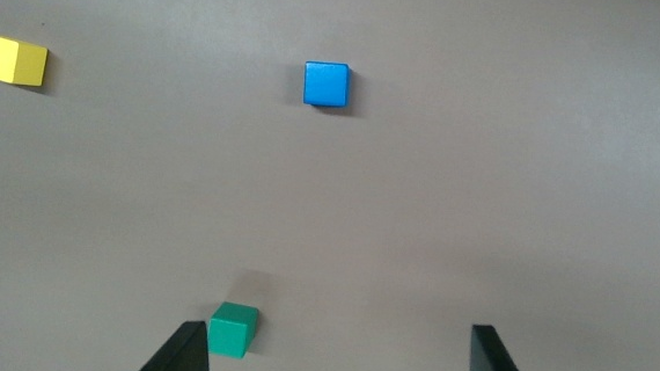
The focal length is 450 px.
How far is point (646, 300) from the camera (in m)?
0.607
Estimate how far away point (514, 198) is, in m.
0.590
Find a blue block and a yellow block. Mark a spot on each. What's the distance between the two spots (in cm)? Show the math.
Blue block: pixel (325, 78), depth ~ 52.4 cm
Yellow block: pixel (21, 59), depth ~ 53.4 cm
Difference in the image plane ~ 36.9 cm
Depth difference = 53.4 - 52.4 = 1.0 cm
Distance = sqrt(difference in the image plane**2 + depth difference**2) = sqrt(36.9**2 + 1.0**2) = 36.9 cm
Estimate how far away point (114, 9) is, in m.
0.562
